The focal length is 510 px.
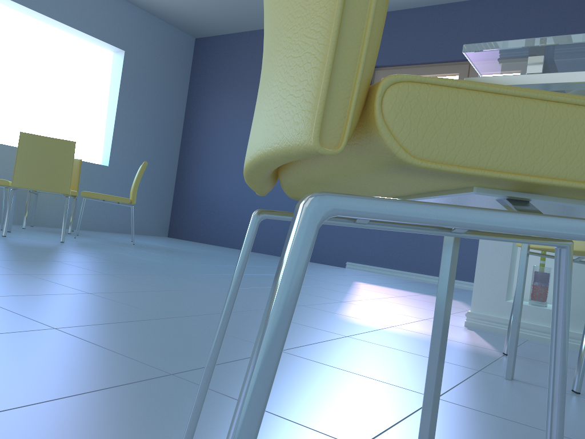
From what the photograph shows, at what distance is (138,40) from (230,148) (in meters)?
1.56

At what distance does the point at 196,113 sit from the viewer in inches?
244

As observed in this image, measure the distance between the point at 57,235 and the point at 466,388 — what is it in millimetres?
3702

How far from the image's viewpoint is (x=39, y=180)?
342 centimetres

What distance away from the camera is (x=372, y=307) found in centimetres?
226

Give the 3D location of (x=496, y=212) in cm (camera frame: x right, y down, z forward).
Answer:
(9, 0, 22)

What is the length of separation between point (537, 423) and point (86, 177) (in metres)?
5.11

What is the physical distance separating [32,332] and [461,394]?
933mm

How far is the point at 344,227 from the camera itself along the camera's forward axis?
194 inches

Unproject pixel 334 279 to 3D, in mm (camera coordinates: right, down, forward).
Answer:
(289, 410, 3482)

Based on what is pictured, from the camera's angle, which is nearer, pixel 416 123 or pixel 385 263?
pixel 416 123

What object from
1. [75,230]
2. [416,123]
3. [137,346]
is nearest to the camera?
[416,123]

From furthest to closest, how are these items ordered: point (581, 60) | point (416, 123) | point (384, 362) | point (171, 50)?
point (171, 50) → point (384, 362) → point (581, 60) → point (416, 123)

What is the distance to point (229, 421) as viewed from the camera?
758 mm

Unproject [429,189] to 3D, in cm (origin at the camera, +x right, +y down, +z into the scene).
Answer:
(8, -2, 30)

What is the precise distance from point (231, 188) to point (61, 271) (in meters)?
3.74

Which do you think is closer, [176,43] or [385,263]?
[385,263]

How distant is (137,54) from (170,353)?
524 centimetres

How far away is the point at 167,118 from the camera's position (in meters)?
6.08

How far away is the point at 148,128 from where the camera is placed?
5.86 metres

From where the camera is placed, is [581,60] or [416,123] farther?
[581,60]

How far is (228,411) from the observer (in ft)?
2.62

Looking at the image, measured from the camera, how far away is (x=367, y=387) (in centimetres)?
103
